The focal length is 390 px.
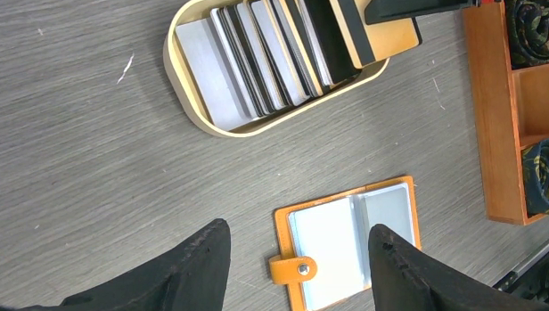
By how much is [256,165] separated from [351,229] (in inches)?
4.47

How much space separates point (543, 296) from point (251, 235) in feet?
1.399

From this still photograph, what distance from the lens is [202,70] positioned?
0.301 metres

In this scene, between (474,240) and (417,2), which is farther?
(474,240)

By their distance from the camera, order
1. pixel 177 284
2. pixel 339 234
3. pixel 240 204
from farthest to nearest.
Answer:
pixel 339 234
pixel 240 204
pixel 177 284

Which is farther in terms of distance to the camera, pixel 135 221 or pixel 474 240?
pixel 474 240

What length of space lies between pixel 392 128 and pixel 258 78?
0.536 feet

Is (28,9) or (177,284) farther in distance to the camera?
(28,9)

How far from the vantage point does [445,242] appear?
1.391 feet

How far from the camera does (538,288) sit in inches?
18.96

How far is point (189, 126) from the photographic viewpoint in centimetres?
31.3

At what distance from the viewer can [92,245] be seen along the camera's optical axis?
285 mm

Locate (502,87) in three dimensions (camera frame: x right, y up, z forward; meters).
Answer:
(0.246, 0.074, 0.402)

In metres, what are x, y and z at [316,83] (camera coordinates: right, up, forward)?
(0.036, 0.059, 0.322)

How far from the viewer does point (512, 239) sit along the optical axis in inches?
18.54

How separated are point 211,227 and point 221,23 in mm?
203

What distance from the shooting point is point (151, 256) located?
301mm

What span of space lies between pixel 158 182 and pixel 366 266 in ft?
0.697

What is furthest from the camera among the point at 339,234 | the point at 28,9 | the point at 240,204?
the point at 339,234

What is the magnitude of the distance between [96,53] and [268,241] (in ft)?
0.650

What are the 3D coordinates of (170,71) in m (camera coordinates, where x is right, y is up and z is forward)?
(-0.073, 0.059, 0.284)

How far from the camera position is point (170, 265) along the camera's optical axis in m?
0.095

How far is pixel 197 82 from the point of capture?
0.989 feet
